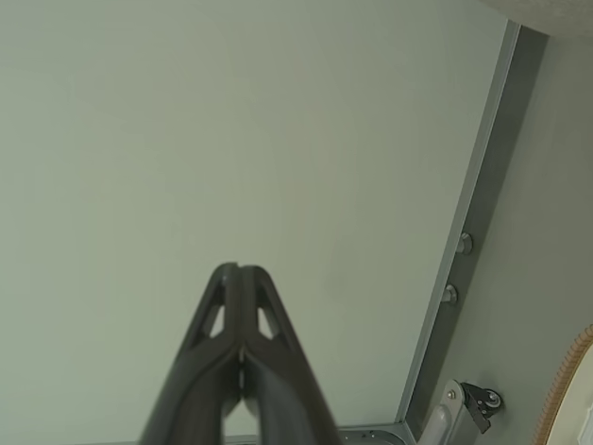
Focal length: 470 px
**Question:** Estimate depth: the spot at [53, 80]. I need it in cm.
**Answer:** 53.6 centimetres

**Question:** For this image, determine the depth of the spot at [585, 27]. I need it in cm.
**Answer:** 26.5 centimetres

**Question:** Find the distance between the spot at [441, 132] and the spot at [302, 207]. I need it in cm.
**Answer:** 21.7 centimetres

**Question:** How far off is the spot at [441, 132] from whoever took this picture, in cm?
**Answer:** 68.7 centimetres

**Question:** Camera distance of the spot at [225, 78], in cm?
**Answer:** 59.0 centimetres

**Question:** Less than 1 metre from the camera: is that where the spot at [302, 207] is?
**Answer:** yes

